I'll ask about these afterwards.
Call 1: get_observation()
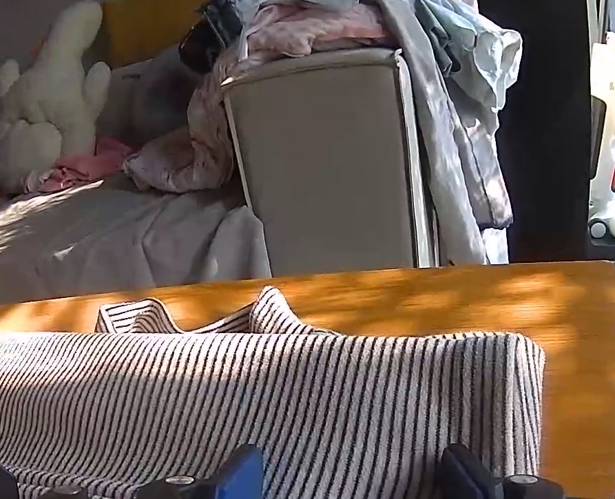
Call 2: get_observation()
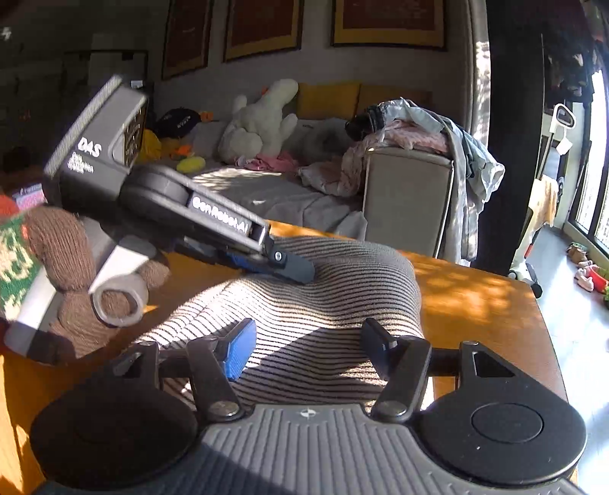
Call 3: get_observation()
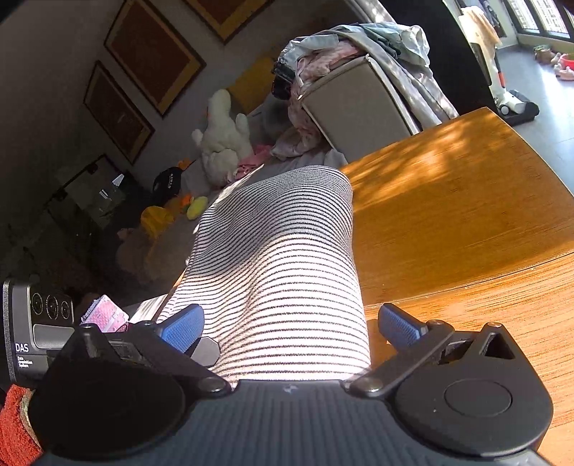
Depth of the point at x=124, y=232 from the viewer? 2292 mm
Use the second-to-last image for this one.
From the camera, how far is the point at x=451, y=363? 80 mm
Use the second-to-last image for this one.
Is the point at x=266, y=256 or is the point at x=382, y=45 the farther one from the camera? the point at x=382, y=45
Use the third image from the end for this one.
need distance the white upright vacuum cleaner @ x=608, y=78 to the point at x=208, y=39 1089 mm
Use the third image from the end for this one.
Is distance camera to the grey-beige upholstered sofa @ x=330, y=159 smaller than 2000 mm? yes
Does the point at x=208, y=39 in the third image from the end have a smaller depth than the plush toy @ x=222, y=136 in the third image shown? yes
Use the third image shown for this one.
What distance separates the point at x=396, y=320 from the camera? 108 mm
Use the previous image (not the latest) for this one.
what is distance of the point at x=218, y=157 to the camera 1571 mm
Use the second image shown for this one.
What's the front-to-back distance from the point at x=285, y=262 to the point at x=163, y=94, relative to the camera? 1839 mm
